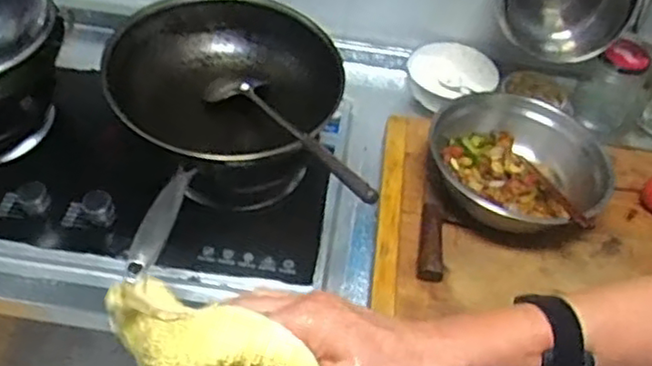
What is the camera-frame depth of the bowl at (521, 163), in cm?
94.1
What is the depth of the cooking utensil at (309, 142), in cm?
88.2
